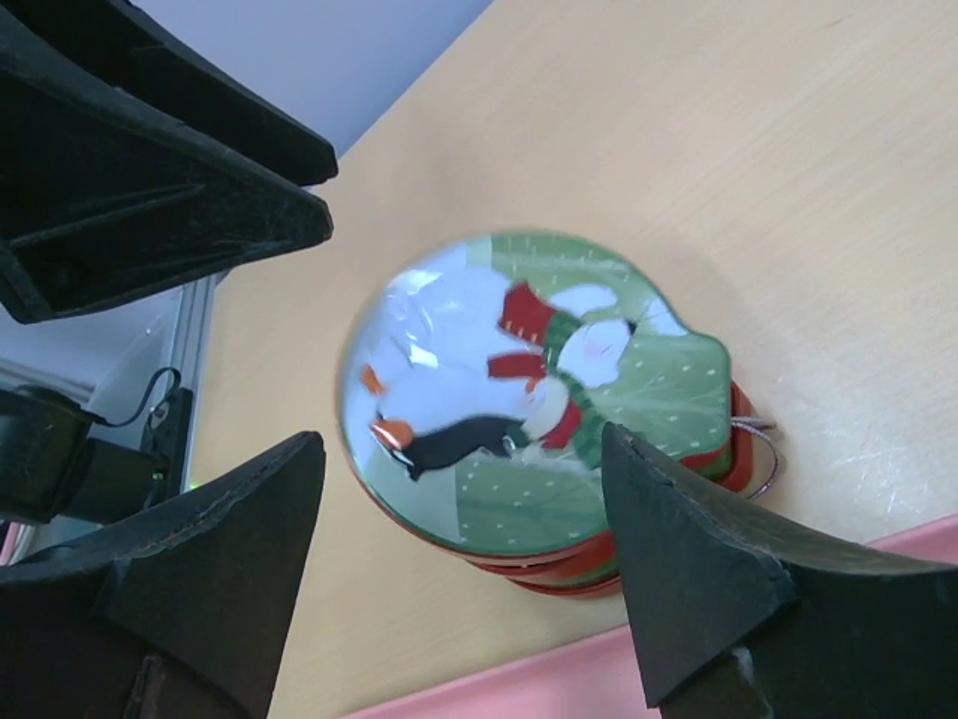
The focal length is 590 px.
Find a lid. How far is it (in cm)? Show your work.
Pixel: (494, 358)
Endpoints: (359, 473), (674, 314)
Size in the image = √((674 - 359)² + (473 - 314)²) = 353 px
Actual size ≈ 11.5 cm
Distance = focal length · actual size / size in the image = 590 · 11.5 / 353 = 19.2 cm
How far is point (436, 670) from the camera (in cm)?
23.9
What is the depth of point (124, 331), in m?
0.736
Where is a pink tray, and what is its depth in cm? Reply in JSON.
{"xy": [584, 680], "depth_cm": 19.7}
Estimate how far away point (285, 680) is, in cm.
29.6
